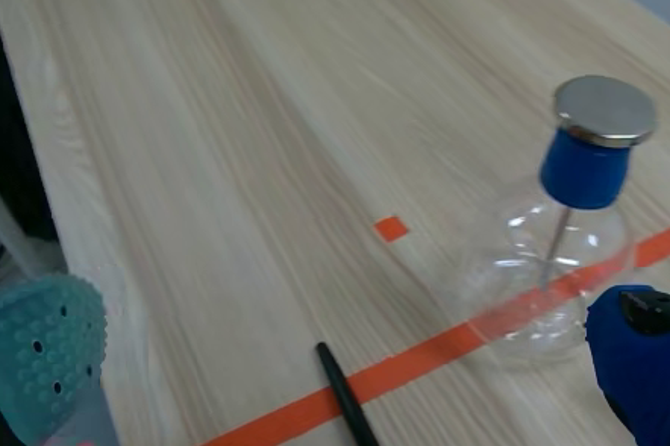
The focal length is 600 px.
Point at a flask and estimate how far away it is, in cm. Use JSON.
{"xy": [551, 244], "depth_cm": 30.0}
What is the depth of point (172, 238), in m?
0.415
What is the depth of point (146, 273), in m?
0.397
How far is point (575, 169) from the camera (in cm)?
27.2
